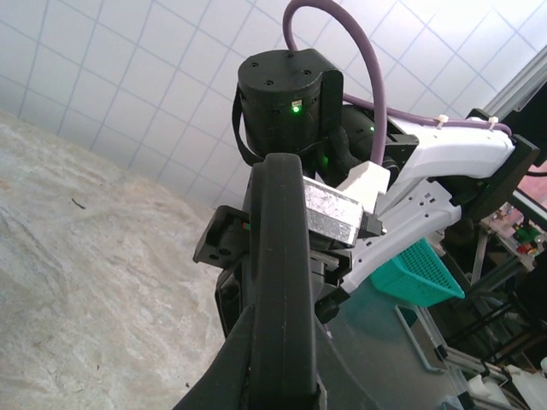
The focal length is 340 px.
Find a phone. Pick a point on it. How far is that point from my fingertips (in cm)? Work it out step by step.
Where the fingertips would meet: pixel (277, 321), depth ≈ 9.6 cm
Phone: pixel (422, 341), depth ≈ 79.2 cm
Ahead = object depth - fingertip depth = 79.2 - 9.6 = 69.6 cm
Right of the fingertips ≈ 35.6 cm
Down from the fingertips ≈ 28.8 cm
Distance = sqrt(ahead^2 + right^2 + down^2) = sqrt(69.6^2 + 35.6^2 + 28.8^2) = 83.3 cm
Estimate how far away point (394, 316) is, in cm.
81.2
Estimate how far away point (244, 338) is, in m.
0.07
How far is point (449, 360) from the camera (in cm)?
78.2
